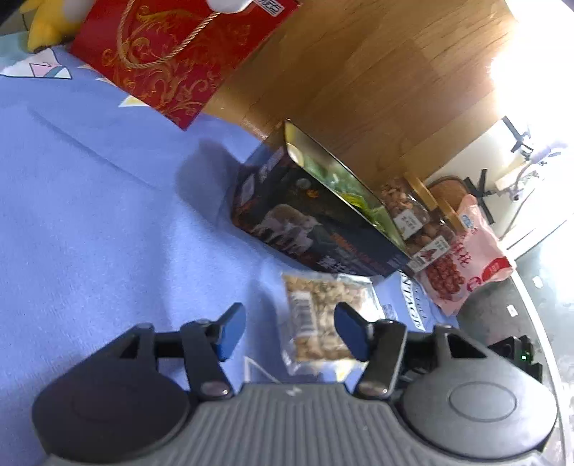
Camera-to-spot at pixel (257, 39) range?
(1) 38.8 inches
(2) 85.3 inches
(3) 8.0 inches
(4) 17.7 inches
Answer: (3)
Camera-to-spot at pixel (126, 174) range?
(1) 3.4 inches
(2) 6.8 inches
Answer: (2)
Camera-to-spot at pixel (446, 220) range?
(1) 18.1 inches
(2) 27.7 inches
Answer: (1)
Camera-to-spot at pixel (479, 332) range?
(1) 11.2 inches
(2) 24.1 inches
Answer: (2)
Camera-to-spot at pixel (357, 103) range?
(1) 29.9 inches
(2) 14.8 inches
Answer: (2)
